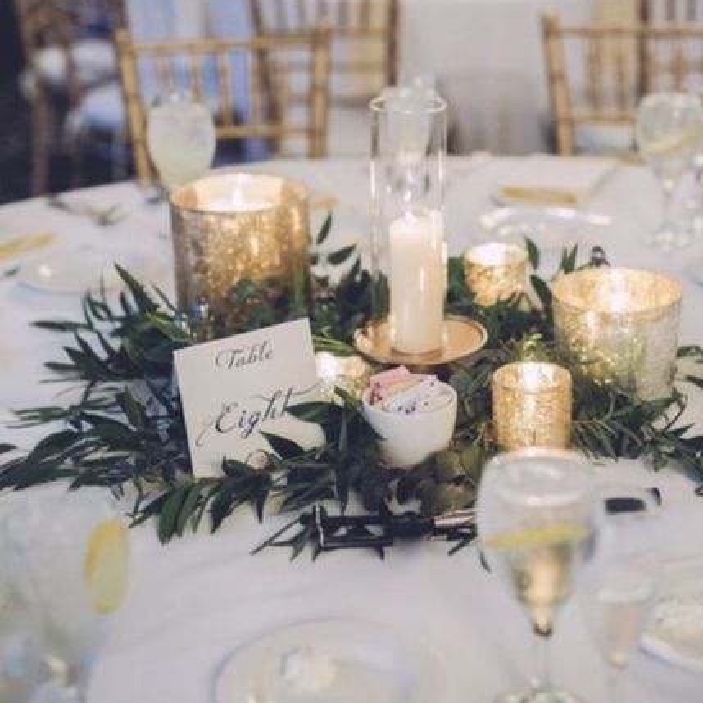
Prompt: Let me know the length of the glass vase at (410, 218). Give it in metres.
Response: About 0.26 m

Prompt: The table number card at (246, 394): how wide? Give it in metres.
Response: About 0.13 m

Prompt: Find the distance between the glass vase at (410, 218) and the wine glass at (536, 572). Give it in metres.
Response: About 0.54 m

